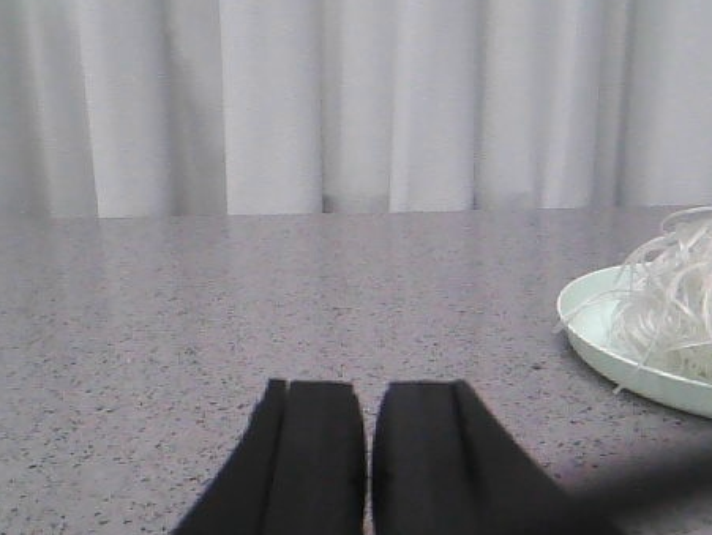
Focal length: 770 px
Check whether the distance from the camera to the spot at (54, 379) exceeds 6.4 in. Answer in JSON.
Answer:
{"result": true}
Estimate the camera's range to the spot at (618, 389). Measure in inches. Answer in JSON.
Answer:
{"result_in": 14.3}
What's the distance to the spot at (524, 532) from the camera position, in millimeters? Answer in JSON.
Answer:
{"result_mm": 76}
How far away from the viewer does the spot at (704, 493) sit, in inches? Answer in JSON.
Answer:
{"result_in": 11.3}
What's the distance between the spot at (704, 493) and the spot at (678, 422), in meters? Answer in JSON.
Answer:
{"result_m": 0.052}
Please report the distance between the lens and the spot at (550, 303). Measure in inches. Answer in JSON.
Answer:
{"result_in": 18.9}
